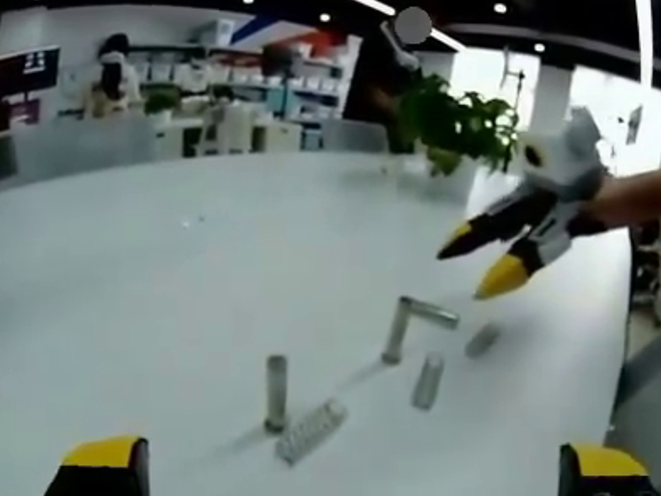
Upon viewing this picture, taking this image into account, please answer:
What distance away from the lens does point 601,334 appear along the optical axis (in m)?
0.344

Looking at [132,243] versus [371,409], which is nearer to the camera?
[371,409]

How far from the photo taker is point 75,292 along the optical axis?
315mm

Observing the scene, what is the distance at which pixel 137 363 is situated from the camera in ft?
0.793

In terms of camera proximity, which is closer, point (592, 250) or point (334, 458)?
point (334, 458)

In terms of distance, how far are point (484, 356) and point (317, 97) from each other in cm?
514.1

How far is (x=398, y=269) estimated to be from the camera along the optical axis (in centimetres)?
45.7

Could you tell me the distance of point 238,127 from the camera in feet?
8.519

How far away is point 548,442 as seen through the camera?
199mm

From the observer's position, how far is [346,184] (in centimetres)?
89.8

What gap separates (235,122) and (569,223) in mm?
2677

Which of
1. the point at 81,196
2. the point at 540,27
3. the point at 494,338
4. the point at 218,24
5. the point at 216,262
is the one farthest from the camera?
the point at 218,24

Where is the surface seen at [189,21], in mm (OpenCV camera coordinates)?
(-1870, -2957, 3692)

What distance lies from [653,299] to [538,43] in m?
3.689

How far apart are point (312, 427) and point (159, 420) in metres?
0.104

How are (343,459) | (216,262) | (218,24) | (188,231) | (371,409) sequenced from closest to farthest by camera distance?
1. (343,459)
2. (371,409)
3. (216,262)
4. (188,231)
5. (218,24)

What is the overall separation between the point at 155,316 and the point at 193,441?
150 mm

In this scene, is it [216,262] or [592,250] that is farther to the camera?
[592,250]

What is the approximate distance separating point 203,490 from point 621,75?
5.303 meters

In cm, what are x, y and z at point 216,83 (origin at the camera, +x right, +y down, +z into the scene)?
(-150.9, -215.6, 415.9)

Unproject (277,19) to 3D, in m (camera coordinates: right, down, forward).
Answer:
(-0.803, -3.208, 4.234)

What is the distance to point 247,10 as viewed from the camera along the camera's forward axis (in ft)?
13.108

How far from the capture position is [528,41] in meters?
3.821
